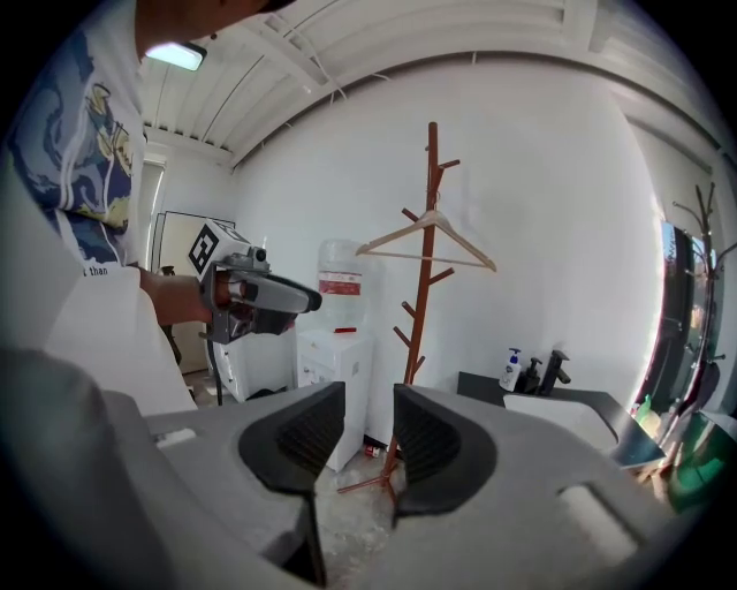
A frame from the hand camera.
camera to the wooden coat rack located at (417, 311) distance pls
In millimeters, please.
528

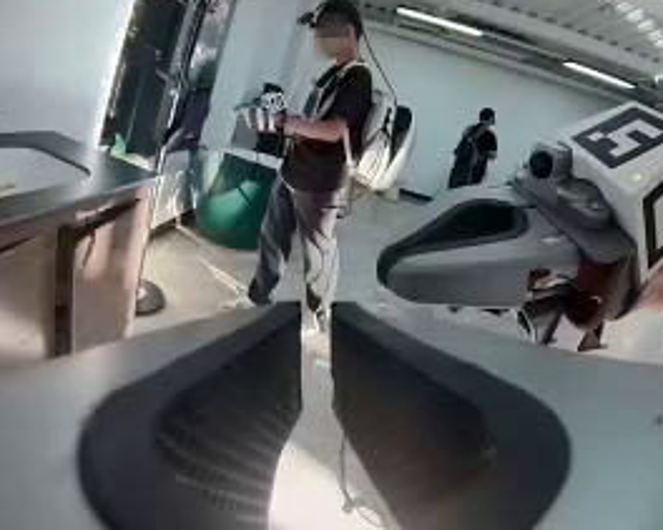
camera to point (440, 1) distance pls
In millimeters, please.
3187

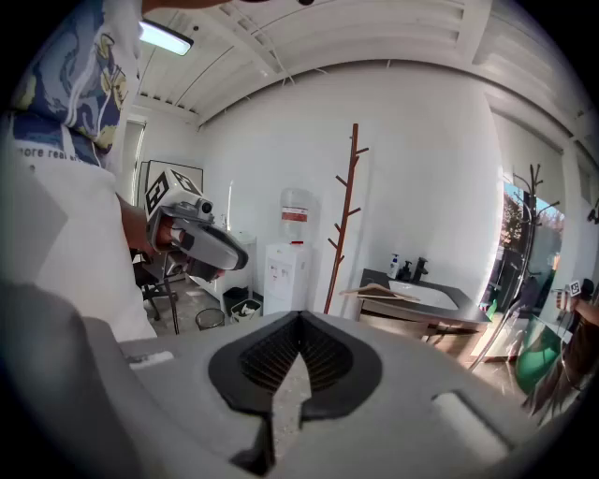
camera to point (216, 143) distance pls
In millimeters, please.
1849

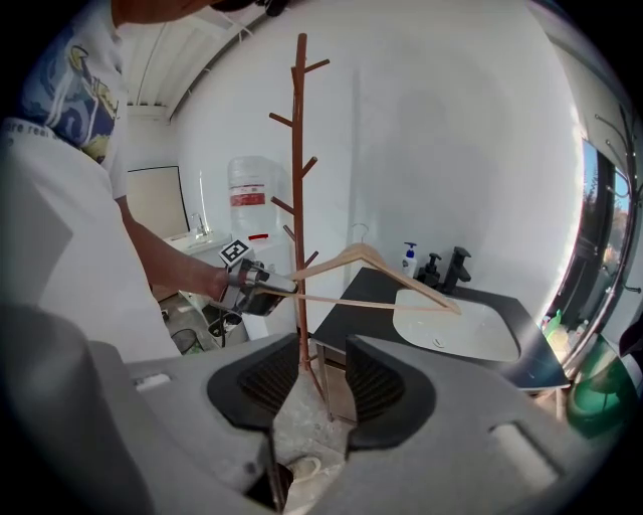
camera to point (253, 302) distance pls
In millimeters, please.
324

